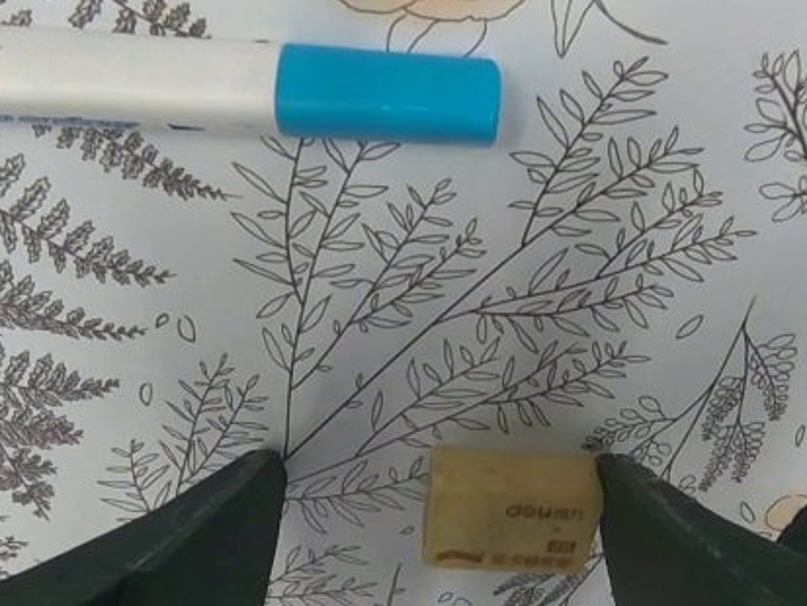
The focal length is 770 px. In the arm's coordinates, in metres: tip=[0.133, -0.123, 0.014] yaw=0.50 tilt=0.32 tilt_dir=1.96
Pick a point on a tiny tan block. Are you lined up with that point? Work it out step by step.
Tiny tan block: pixel (518, 513)
Spot straight below the gripper: (436, 467)
Offset right in the image: about 0.014 m
Offset up in the image: about -0.003 m
Image right, in the arm's axes = (cos(yaw), sin(yaw)) = (cos(0.50), sin(0.50)) = (0.878, 0.479)
Image up, in the arm's axes = (-sin(yaw), cos(yaw)) = (-0.479, 0.878)
Move = offset right * image right + offset up * image up = 0.014 * (0.878, 0.479) + (-0.003) * (-0.479, 0.878) = (0.014, 0.004) m
Goal = tip + move = (0.133, -0.123) + (0.014, 0.004) = (0.147, -0.119) m
Length of the move = sqrt(0.014^2 + 0.004^2) = 0.015 m
Lined up (within 0.02 m)? 0.015 < 0.02, so yes
